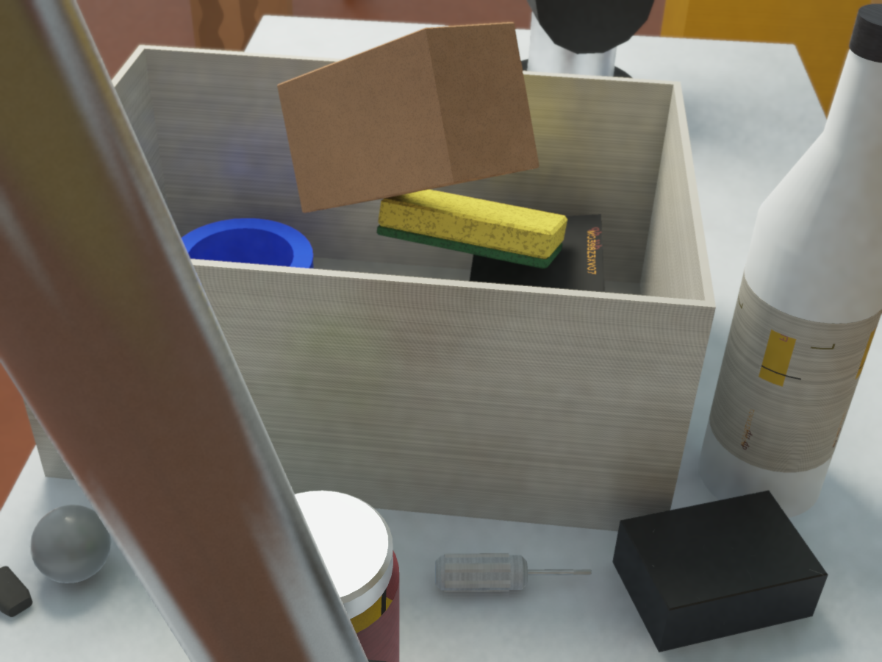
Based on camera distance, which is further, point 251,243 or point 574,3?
point 574,3

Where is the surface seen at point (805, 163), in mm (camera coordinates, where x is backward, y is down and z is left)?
(-554, -85, -185)

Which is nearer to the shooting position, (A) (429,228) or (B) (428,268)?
(A) (429,228)

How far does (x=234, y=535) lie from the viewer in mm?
273

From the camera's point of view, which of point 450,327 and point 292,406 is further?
point 292,406

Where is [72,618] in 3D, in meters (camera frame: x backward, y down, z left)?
(-0.593, 0.156, 0.200)

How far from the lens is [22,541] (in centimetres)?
63.4

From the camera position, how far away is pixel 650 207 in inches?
31.74

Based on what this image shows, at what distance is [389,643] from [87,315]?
287mm

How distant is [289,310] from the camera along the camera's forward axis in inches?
22.62

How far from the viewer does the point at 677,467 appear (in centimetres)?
61.5

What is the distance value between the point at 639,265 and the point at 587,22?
24.8 centimetres

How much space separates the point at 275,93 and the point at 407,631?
39.6cm

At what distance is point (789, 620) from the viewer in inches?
23.66

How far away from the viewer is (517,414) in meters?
0.603

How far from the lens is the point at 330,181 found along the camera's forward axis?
0.672 meters

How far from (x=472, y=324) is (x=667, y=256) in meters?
0.195
